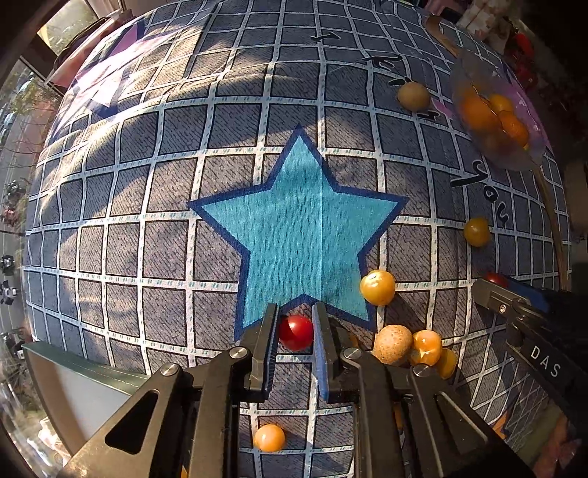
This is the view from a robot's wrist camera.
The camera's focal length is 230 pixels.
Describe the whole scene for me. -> A dark gripper reaches over a grey cloth patterned with pale grid lines and a large star. Small round items in red, orange and tan are scattered on the cloth, and a clear container with orange items sits near the upper right. Sunlight and shadows fall across the upper left.
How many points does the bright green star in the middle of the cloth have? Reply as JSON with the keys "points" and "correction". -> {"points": 5, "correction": "The star is blue, not bright green."}
I need to know if the red cherry tomato located at column 296, row 332 is closer than 200 millimeters to the camera. -> yes
Point column 120, row 294 is it farther from camera than point column 248, row 346? -> yes
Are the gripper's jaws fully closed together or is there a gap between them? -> There is a gap between them.
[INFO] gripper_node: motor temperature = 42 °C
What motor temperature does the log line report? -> The log line reports a motor temperature of 42 °C.
